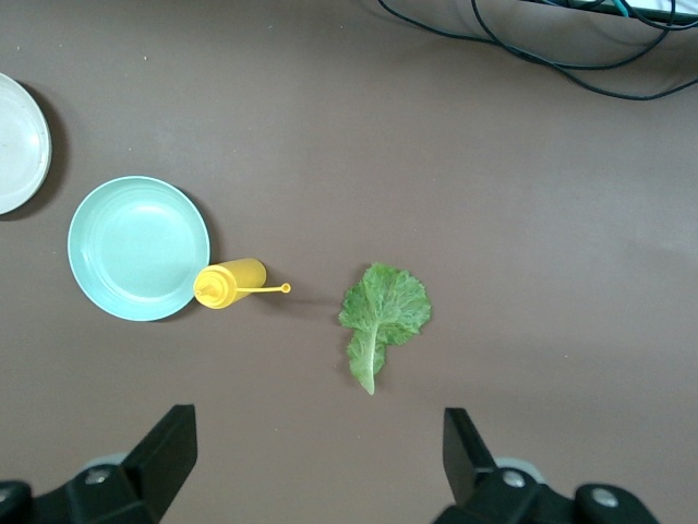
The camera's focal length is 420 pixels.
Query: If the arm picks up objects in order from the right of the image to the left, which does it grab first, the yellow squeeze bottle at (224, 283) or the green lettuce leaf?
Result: the green lettuce leaf
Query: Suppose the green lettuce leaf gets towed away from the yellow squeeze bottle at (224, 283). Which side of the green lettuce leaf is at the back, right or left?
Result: left
